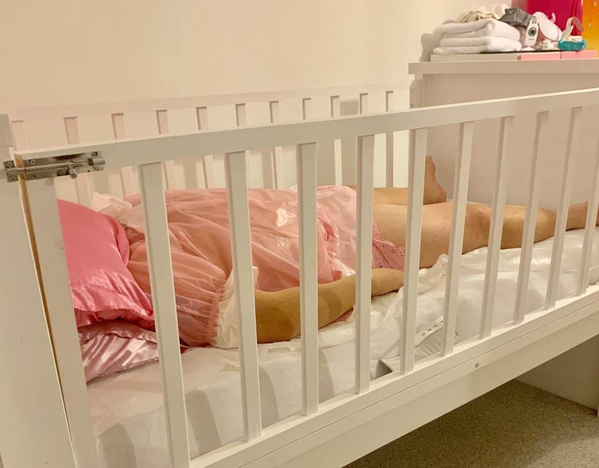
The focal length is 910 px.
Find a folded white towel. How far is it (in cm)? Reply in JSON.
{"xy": [479, 29], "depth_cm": 380.8}
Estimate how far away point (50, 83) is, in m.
3.23
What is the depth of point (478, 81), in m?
3.70
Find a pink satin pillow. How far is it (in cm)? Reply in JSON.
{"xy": [100, 268], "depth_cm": 249.9}
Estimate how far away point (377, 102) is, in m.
4.05
